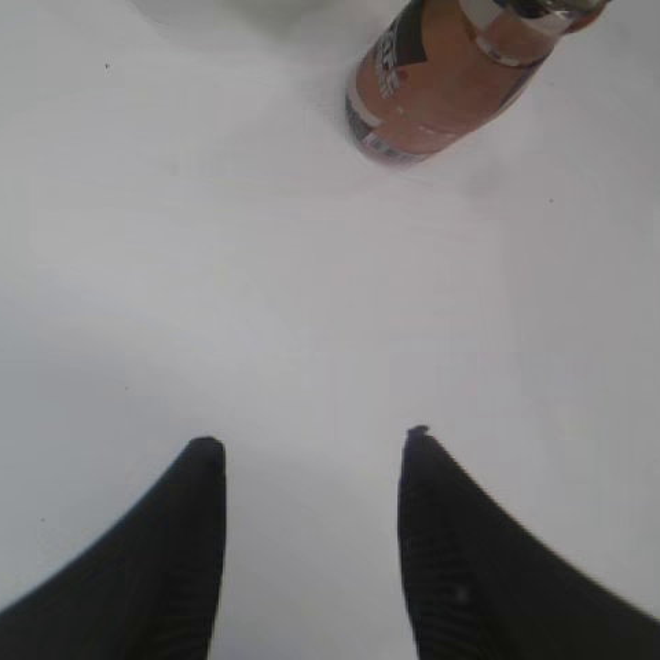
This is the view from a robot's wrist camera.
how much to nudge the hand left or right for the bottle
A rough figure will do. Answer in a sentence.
The arm's lateral step to align the jaws with the bottle is 5 centimetres to the right.
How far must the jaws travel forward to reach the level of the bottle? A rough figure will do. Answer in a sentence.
The axial distance from the jaws to the bottle is 15 centimetres.
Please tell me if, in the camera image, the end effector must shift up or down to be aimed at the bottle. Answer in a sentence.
In the camera picture, the vertical way to aim at the bottle is up.
